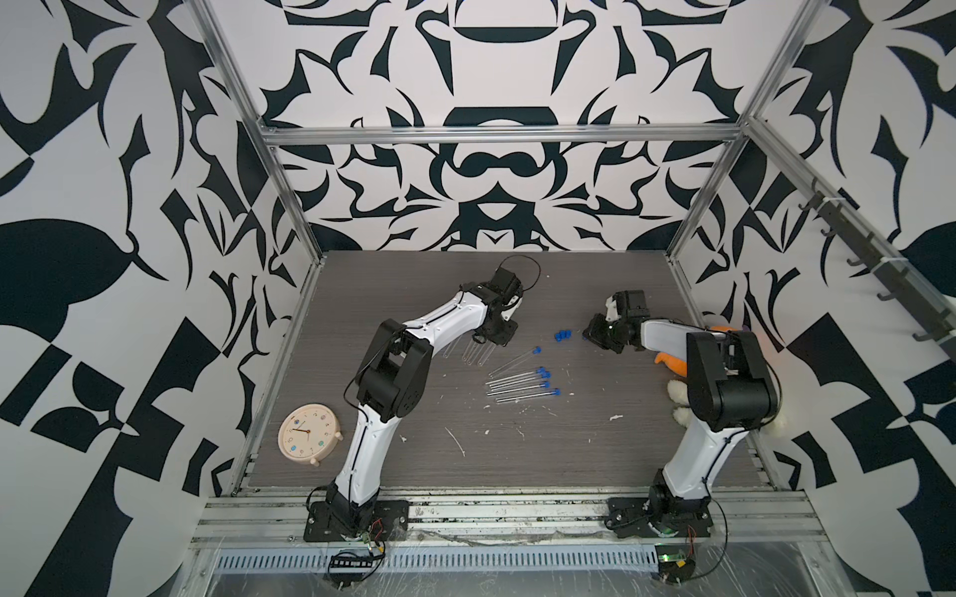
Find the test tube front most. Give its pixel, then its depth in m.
(555, 392), 0.923 m
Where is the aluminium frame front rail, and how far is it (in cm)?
(740, 516), 76.9 cm
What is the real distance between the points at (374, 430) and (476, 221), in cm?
76.8
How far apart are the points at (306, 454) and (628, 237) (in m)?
1.109
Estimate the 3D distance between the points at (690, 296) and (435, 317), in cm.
93.8
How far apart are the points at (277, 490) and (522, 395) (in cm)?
57.5
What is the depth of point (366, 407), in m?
0.584
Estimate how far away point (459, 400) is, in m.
0.921
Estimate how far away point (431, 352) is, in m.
0.559
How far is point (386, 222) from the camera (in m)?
1.190
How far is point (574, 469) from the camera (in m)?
0.818
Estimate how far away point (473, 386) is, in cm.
93.7
